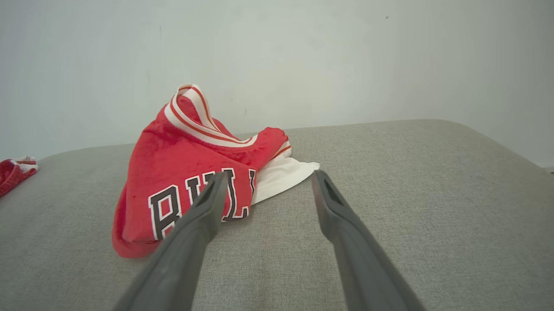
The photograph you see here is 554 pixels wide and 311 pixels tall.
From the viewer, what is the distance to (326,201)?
8.8cm

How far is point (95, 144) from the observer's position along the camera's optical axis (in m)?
0.719

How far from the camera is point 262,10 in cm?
50.5

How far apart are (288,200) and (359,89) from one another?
0.471m

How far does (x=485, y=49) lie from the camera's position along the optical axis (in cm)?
50.6

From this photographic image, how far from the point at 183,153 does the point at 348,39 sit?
519mm

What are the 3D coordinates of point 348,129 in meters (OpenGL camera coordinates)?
(0.144, 0.087, -0.429)

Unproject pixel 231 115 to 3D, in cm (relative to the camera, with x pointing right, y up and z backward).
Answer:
(-14.4, 17.3, -64.3)

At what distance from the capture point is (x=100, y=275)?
0.670 ft

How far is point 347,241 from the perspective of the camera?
0.073 m

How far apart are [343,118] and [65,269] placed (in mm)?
648

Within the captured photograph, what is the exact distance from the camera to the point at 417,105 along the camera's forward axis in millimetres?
590

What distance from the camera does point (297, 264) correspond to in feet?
0.632

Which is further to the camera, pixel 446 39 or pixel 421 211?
pixel 446 39

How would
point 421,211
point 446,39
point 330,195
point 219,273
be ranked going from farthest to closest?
point 446,39, point 421,211, point 219,273, point 330,195

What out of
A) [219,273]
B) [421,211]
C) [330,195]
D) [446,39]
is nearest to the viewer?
[330,195]

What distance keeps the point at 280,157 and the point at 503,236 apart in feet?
0.837

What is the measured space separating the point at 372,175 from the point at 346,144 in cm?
9.5

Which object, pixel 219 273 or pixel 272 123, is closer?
pixel 219 273

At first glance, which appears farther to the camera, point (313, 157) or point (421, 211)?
point (313, 157)

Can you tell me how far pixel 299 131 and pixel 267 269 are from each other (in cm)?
32.0

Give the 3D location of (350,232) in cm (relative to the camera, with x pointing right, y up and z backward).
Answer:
(2.6, -2.1, -7.5)

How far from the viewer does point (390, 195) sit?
0.809ft
